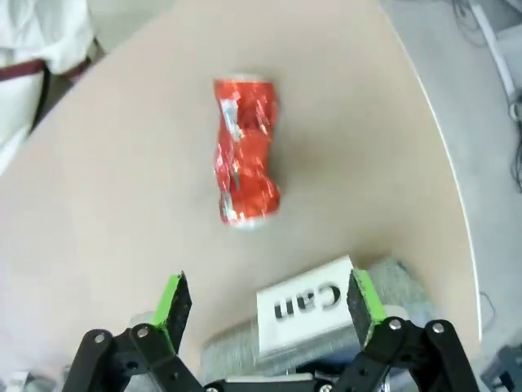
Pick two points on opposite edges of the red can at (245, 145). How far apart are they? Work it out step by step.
Physical span: about 11.9 cm
Endpoints: (244, 77), (248, 222)
Span in pixels = sqrt((248 - 244)^2 + (222 - 77)^2) = 145 px
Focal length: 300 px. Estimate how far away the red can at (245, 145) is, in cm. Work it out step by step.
Distance = focal length * physical span / span in pixels = 300 * 11.9 / 145 = 24.6 cm
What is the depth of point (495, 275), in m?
1.176
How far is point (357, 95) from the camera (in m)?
0.256
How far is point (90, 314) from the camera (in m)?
0.362
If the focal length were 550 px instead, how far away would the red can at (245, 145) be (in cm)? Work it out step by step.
Distance = focal length * physical span / span in pixels = 550 * 11.9 / 145 = 45.1 cm
